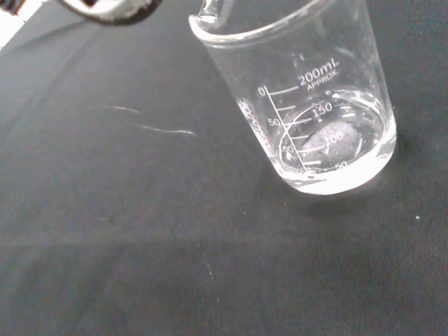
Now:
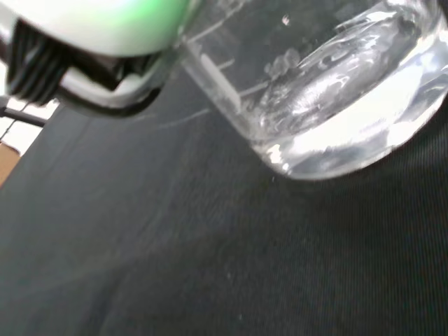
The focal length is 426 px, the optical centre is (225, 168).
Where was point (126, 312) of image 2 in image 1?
[126, 281]
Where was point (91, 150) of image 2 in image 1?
[67, 120]
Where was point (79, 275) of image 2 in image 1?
[74, 241]
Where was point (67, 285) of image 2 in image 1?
[62, 247]
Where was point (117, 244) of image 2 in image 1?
[111, 225]
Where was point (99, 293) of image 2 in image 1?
[98, 261]
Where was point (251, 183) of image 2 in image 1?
[229, 210]
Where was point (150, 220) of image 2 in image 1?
[142, 213]
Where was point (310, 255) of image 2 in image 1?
[266, 272]
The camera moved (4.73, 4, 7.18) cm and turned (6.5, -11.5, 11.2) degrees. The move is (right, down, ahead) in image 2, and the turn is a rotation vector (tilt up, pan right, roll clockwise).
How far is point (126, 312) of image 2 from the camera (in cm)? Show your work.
Same point in image 1: (126, 281)
Lens distortion: small
Without the rotation = (126, 281) rotated by (-6.5, 11.5, -11.2) degrees = (239, 341)
Disparity in x = 239 - 126 = 113 px
Pixels from centre = 239 - 225 = 14 px
Depth = (focal length × move right - pixels from centre × move ahead) / disparity = (426 × 4.73 - 14 × 7.18) / 113 = (2014.98 - 100.52) / 113 = 1914.46 / 113 = 16.9 cm
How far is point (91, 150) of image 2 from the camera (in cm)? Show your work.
Same point in image 1: (67, 120)
Lens distortion: small
Without the rotation = (67, 120) rotated by (-6.5, 11.5, -11.2) degrees = (157, 191)
Disparity in x = 157 - 91 = 66 px
Pixels from centre = 157 - 225 = -68 px
Depth = (focal length × move right - pixels from centre × move ahead) / disparity = (426 × 4.73 - (-68) × 7.18) / 66 = (2014.98 - (-488.24)) / 66 = 2503.22 / 66 = 37.9 cm
